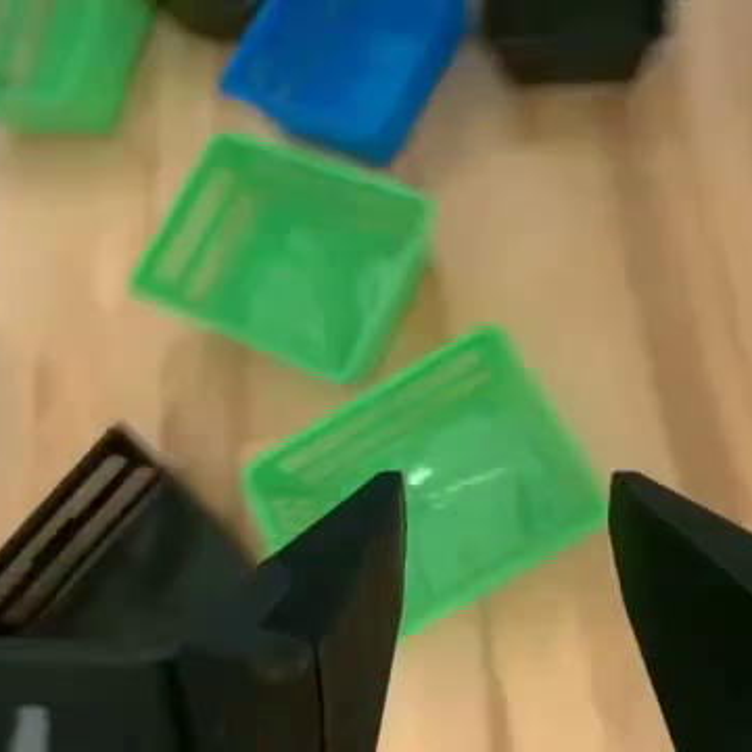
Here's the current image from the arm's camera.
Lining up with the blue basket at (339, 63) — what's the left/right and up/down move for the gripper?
Left by 3.6 inches / up by 3.8 inches
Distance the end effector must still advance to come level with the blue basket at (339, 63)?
16.8 inches
